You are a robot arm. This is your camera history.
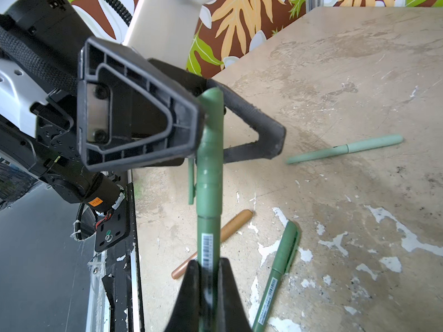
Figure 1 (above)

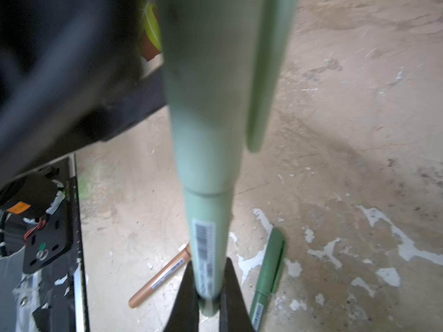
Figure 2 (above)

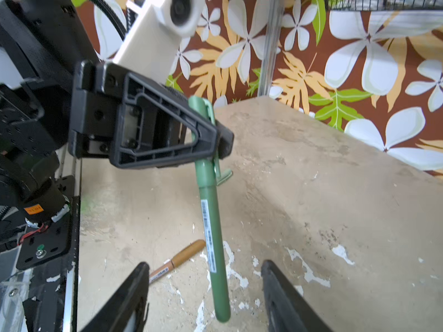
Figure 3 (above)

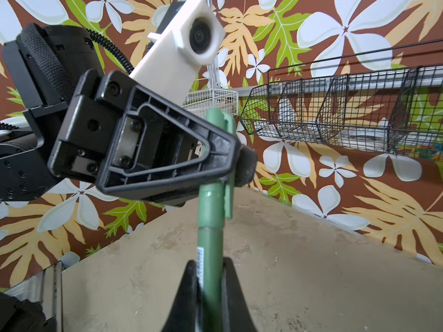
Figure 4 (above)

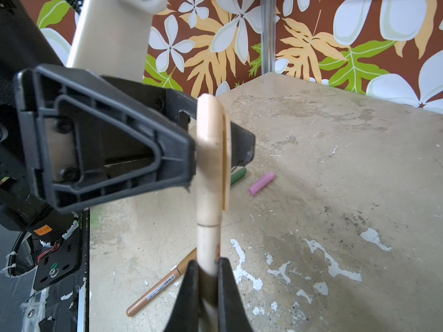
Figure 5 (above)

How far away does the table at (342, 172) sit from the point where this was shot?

35.0 cm

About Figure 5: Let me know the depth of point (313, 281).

24.1 cm

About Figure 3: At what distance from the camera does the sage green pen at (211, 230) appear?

11.8 cm

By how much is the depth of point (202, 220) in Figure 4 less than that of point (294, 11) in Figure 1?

56.2 cm

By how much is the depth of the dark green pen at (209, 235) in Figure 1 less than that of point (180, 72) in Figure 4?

6.3 cm

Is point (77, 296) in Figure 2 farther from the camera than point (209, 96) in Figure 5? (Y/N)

Y

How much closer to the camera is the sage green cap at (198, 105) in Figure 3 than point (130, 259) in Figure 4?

43.4 cm

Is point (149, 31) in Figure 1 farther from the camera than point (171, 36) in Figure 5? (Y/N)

N

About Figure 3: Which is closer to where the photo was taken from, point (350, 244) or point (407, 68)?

Point (350, 244)

